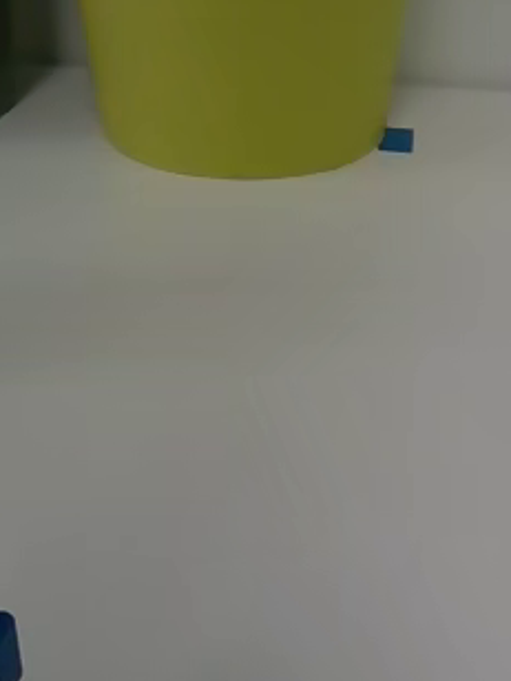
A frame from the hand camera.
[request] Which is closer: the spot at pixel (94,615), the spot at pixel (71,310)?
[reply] the spot at pixel (94,615)
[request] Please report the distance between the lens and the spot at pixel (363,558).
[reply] 8.9 inches
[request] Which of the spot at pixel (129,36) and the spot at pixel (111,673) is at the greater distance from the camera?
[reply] the spot at pixel (129,36)
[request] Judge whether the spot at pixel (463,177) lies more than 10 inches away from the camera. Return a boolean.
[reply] true
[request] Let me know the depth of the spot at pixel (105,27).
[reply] 16.9 inches
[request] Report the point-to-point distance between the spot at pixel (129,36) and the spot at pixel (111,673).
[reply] 12.2 inches
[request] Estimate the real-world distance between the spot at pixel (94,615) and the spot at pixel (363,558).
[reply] 2.8 inches
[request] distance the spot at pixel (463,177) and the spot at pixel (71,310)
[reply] 8.8 inches
